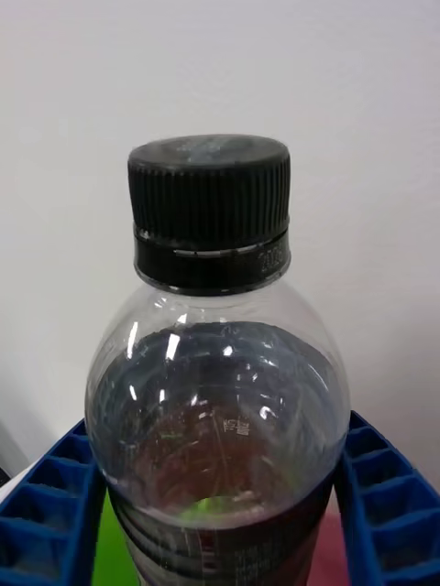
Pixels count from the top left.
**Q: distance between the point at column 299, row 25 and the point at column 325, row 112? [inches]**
2.2

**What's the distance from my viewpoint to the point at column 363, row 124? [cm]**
24.5

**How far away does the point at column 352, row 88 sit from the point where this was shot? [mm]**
238

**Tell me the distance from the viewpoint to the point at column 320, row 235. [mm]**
293

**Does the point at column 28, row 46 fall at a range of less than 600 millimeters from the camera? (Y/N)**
Y

